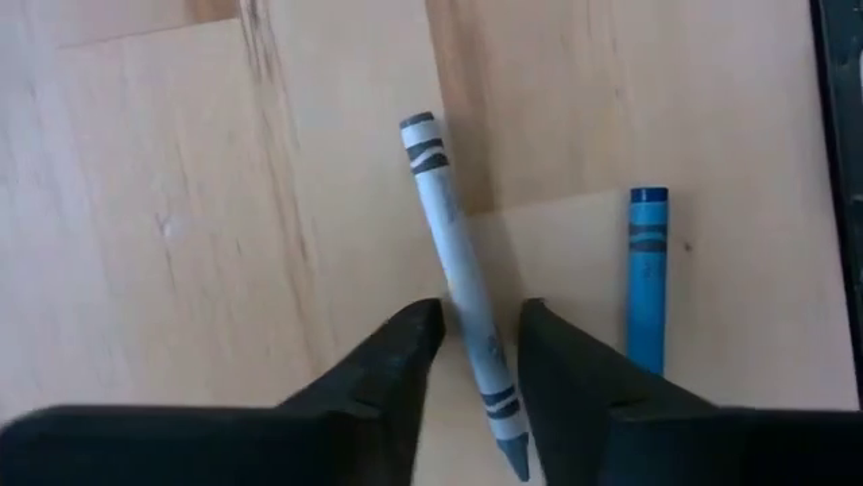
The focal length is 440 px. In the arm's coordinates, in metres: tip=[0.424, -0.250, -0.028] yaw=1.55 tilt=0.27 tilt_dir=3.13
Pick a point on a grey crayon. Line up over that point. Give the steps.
Grey crayon: at (456, 263)
Going straight down, the gripper lands at: (474, 322)
Offset right in the image ≈ -0.005 m
Offset up in the image ≈ 0.018 m
Image right, in the arm's axes = (cos(yaw), sin(yaw)) = (cos(1.55), sin(1.55)) = (0.021, 1.000)
Image up, in the arm's axes = (-sin(yaw), cos(yaw)) = (-1.000, 0.021)
Move = offset right × image right + offset up × image up = -0.005 × (0.021, 1.000) + 0.018 × (-1.000, 0.021) = (-0.018, -0.005) m
Goal = tip + move = (0.424, -0.250) + (-0.018, -0.005) = (0.406, -0.255) m
Distance to move = √((-0.018)² + (-0.005)²) = 0.019 m
Lined up already (within 0.02 m)? 0.019 < 0.02, so yes
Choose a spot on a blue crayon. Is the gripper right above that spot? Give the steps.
Blue crayon: at (647, 276)
Going straight down, the gripper lands at: (474, 322)
Offset right in the image ≈ 0.031 m
Offset up in the image ≈ 0.015 m
Image right, in the arm's axes = (cos(yaw), sin(yaw)) = (cos(1.55), sin(1.55)) = (0.021, 1.000)
Image up, in the arm's axes = (-sin(yaw), cos(yaw)) = (-1.000, 0.021)
Move = offset right × image right + offset up × image up = 0.031 × (0.021, 1.000) + 0.015 × (-1.000, 0.021) = (-0.014, 0.031) m
Goal = tip + move = (0.424, -0.250) + (-0.014, 0.031) = (0.410, -0.219) m
Distance to move = √((-0.014)² + 0.031²) = 0.034 m
Lined up (within 0.02 m)? 0.034 ≥ 0.02, so no
